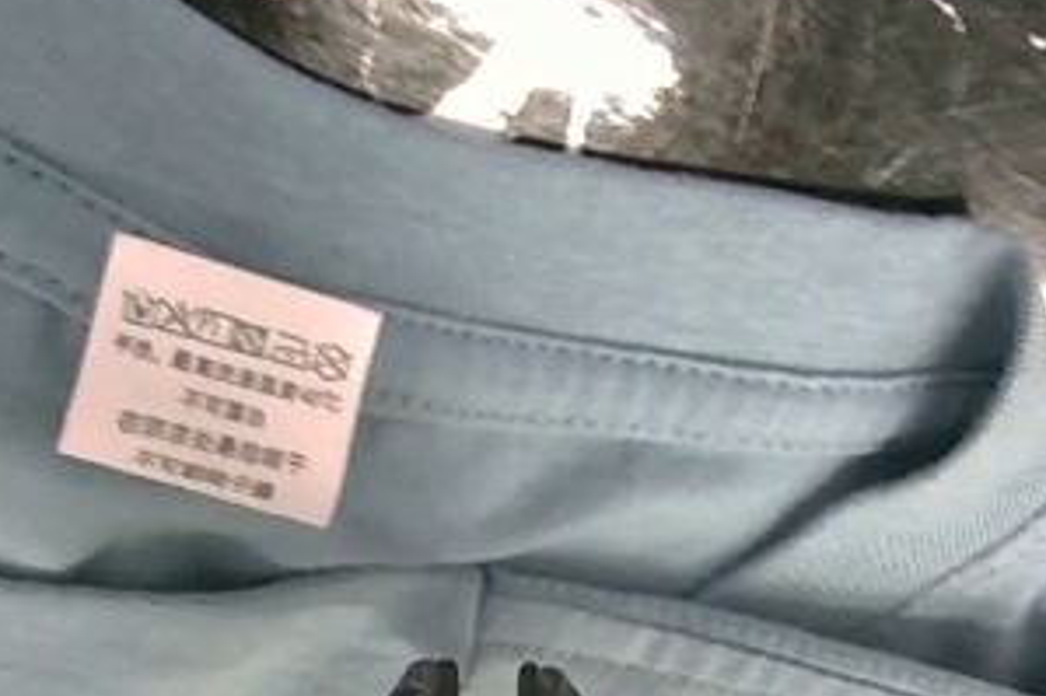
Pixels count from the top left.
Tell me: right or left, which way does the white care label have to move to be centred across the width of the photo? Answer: Right
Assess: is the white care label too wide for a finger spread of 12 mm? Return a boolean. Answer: True
